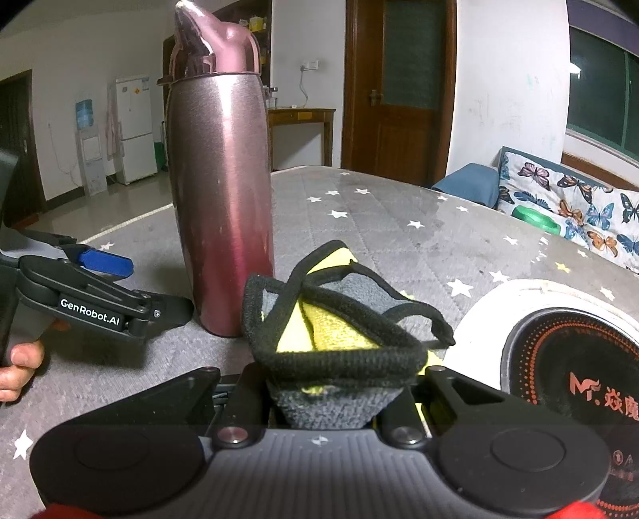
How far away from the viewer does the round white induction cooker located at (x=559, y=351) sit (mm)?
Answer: 177
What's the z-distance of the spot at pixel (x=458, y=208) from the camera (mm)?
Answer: 431
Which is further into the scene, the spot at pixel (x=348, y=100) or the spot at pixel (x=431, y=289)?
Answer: spot at pixel (x=348, y=100)
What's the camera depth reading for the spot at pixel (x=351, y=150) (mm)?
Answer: 2268
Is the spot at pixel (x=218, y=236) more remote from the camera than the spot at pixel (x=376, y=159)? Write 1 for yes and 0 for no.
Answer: 0
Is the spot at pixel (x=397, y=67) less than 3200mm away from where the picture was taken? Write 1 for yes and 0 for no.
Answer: 1
